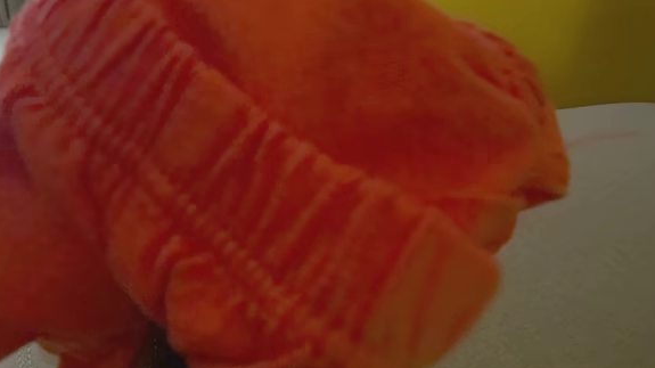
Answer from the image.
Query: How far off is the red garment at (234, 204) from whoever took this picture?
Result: Looks like 6.7 cm.
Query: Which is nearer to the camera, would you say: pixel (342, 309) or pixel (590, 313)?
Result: Closer: pixel (342, 309)
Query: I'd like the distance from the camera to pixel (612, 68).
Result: Looks like 112.2 cm.
